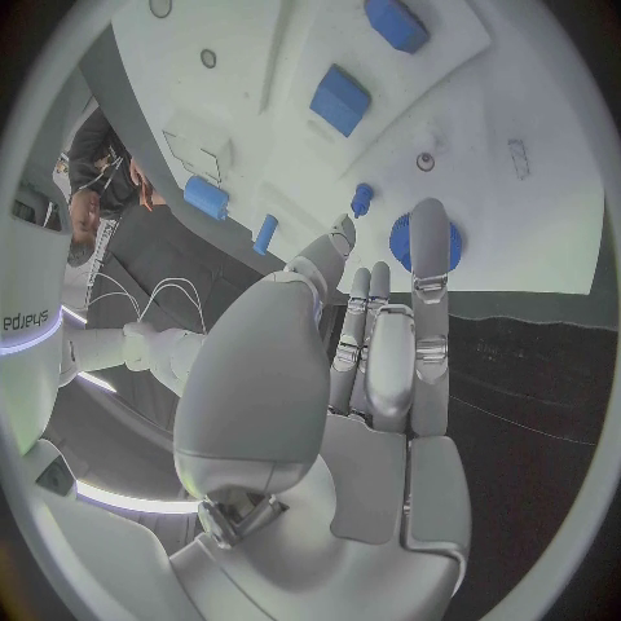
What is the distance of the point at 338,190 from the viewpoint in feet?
0.425

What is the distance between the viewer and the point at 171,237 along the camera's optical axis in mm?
980

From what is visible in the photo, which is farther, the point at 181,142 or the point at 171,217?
the point at 171,217

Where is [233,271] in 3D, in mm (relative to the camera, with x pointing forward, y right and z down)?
(1157, -569, -232)

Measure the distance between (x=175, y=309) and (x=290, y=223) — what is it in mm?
1193

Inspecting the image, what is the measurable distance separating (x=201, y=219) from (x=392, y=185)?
512 millimetres

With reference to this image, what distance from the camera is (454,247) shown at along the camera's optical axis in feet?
0.319

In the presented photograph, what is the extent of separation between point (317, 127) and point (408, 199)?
7.3 cm

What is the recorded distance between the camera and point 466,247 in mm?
102

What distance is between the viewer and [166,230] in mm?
964

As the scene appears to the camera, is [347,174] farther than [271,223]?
No

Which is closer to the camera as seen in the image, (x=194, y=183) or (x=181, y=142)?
(x=181, y=142)

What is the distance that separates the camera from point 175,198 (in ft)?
1.168

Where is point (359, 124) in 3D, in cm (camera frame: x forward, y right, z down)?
(7.2, 2.4, -8.1)

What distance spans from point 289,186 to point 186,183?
0.586ft

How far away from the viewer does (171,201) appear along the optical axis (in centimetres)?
38.2

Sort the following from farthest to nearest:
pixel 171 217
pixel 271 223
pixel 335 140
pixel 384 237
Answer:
pixel 171 217 → pixel 271 223 → pixel 384 237 → pixel 335 140

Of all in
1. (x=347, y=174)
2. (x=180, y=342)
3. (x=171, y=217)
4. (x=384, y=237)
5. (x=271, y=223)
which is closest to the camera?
(x=347, y=174)

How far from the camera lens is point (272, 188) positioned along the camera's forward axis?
159mm

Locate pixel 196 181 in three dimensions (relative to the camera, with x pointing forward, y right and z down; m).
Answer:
(0.184, -0.162, -0.144)

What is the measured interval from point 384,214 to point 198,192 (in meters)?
0.236

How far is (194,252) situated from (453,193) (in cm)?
137.9

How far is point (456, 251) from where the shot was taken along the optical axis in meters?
0.099
